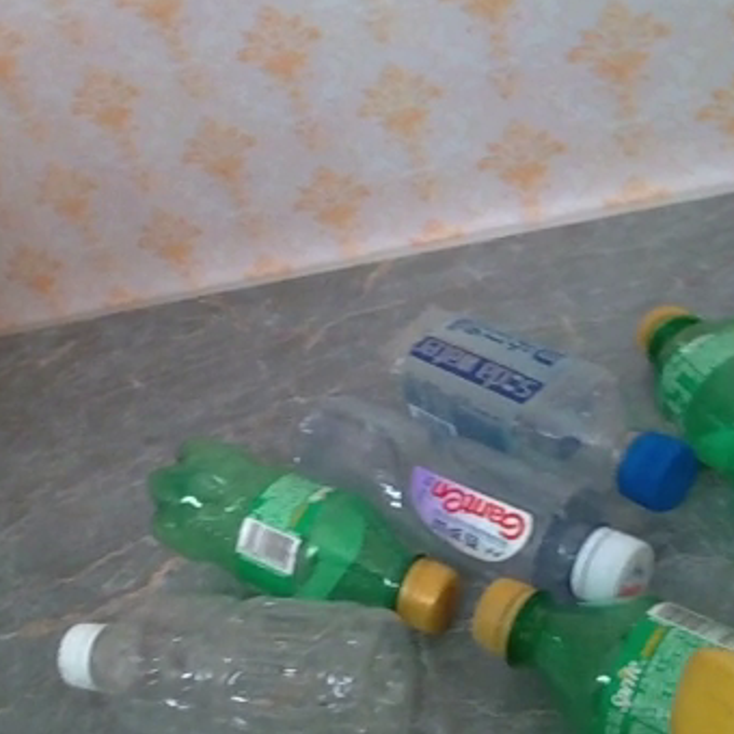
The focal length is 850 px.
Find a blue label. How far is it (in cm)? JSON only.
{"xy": [452, 359], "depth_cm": 42.6}
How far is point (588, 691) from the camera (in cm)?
28.3
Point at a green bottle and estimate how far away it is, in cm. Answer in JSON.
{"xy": [294, 536], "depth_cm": 37.9}
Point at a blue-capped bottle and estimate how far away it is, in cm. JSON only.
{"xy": [506, 391], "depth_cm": 39.6}
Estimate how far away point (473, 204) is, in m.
0.630
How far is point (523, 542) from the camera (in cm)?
33.9
